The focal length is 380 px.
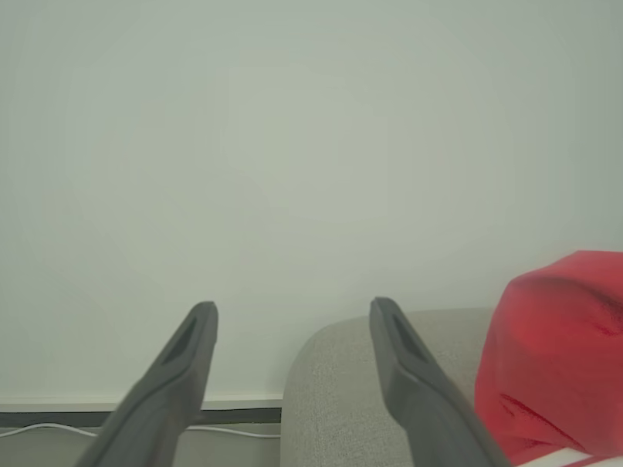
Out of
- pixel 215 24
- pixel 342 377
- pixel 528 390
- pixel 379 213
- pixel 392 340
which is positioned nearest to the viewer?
pixel 392 340

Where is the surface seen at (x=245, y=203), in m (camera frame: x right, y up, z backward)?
(-0.101, 0.046, -0.580)

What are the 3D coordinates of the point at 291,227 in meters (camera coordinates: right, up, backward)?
(-0.033, 0.010, -0.600)

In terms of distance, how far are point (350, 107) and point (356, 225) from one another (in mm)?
171

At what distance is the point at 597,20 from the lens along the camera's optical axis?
19.30 inches

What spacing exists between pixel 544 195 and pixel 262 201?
1.373ft

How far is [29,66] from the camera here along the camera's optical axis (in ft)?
1.607

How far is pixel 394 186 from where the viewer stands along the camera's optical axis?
58.1 cm

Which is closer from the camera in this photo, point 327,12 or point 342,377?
point 342,377

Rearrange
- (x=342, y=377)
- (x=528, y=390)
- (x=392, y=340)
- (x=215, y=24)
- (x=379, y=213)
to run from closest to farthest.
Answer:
(x=392, y=340), (x=528, y=390), (x=342, y=377), (x=215, y=24), (x=379, y=213)

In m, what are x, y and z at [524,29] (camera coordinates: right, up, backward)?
(0.257, 0.246, -0.495)

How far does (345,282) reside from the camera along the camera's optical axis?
2.114 ft

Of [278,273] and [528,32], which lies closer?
[528,32]

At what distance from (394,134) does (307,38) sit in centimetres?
16.7

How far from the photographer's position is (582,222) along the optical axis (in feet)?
1.982

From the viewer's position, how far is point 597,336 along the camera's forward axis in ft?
0.592

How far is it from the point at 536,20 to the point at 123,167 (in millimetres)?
570

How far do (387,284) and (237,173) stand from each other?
1.011 ft

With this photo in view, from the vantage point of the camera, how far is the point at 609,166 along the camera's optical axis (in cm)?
56.6

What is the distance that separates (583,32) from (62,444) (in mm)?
1082

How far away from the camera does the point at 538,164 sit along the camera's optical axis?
1.845ft

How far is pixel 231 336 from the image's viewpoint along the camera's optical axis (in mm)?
674
